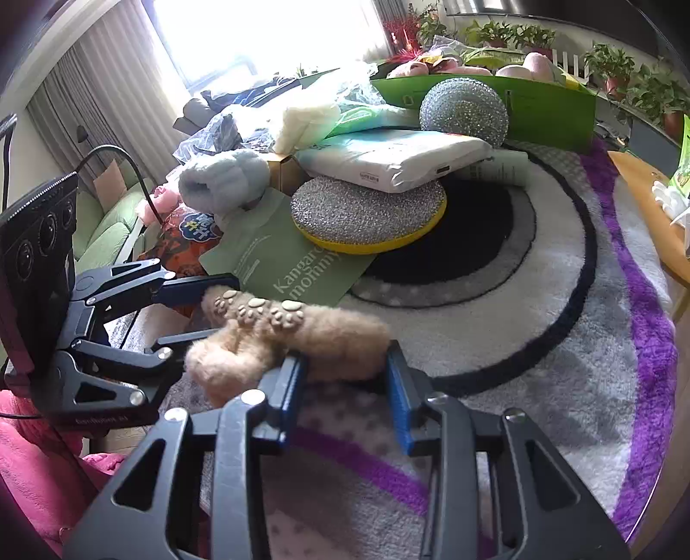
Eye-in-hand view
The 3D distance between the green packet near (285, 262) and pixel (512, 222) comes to 15cm.
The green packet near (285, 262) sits 17cm from the camera.
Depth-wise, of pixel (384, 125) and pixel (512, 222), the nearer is pixel (512, 222).
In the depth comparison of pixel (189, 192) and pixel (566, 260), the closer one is pixel (566, 260).
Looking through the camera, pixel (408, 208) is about 15cm away.
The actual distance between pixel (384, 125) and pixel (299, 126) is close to 7cm.
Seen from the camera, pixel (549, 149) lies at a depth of 17cm.
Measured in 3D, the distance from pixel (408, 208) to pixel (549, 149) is 18cm.
